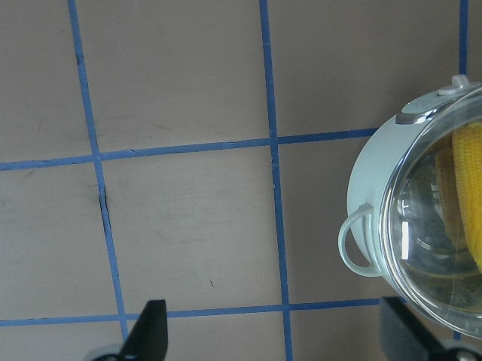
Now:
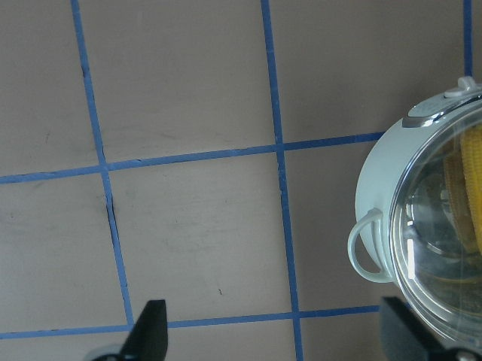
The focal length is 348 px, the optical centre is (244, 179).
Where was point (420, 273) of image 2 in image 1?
[409, 268]
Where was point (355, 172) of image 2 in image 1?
[348, 167]
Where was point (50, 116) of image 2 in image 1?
[43, 104]
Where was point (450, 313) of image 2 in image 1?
[437, 308]
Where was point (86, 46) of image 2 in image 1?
[81, 33]
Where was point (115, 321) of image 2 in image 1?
[106, 311]
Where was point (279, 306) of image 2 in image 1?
[269, 298]
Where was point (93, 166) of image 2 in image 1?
[85, 155]
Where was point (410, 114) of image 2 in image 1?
[403, 111]
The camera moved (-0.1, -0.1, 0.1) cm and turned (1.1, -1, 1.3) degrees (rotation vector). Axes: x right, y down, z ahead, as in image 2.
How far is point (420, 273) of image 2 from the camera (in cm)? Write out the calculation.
Match in image 1: (409, 268)
Lens distortion: small
Without the rotation = (409, 268) rotated by (-1.1, 1, -1.3) degrees = (419, 272)
Parallax in x = 419 - 420 = -1 px, too small to triangulate
Depth: about 34.4 cm
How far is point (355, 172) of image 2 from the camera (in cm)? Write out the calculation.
Match in image 1: (348, 167)
Lens distortion: small
Without the rotation = (348, 167) rotated by (-1.1, 1, -1.3) degrees = (354, 171)
Parallax in x = 354 - 355 = -1 px, too small to triangulate
Depth: about 45.3 cm
